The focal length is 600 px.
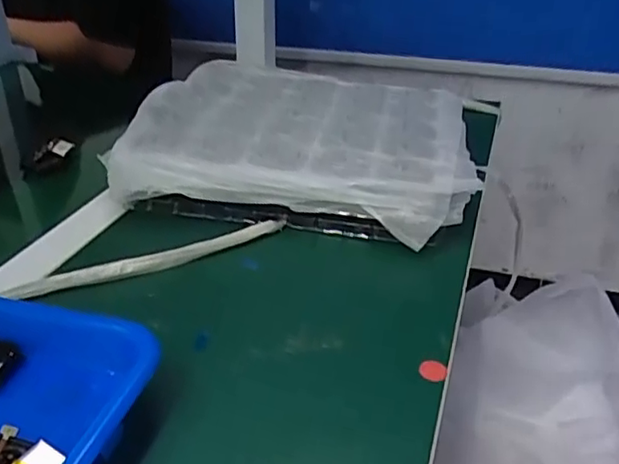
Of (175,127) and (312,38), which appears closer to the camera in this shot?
(175,127)

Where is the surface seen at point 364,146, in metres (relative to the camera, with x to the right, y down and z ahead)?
(0.046, -0.072, 0.504)

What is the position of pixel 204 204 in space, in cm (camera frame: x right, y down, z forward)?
(-8.6, -2.2, 49.0)

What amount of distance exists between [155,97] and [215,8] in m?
0.691

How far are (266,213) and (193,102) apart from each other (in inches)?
6.29

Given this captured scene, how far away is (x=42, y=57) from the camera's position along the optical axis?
958 mm

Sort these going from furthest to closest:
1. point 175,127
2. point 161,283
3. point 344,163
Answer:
point 175,127, point 344,163, point 161,283

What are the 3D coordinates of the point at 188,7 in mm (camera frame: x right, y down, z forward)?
(-289, -533, 1428)

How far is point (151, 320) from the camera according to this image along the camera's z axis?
1.316 ft

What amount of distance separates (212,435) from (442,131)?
1.051ft

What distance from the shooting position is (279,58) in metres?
1.056

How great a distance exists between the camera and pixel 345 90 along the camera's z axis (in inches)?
23.67

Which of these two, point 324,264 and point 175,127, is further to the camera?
point 175,127

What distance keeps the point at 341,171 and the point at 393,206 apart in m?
0.051

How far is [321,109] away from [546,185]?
24.95 inches

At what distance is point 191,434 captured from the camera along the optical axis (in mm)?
374

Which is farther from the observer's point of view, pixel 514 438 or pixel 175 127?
pixel 514 438

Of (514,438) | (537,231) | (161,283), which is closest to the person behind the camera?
(161,283)

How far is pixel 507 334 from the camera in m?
0.629

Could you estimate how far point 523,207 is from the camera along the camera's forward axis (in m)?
1.097

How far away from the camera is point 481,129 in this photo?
656 mm

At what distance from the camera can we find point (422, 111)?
55.1cm

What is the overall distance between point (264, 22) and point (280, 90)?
8.23 inches
